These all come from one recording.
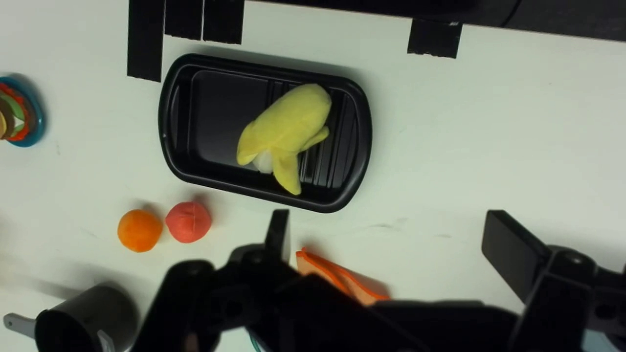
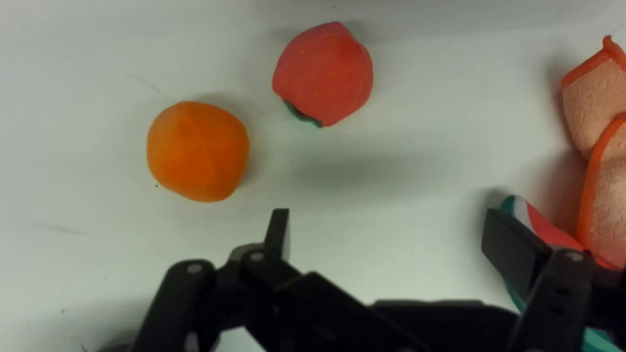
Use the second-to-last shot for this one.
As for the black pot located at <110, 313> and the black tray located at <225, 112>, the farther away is the black pot.
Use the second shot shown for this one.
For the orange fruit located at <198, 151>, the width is 5.6 cm.
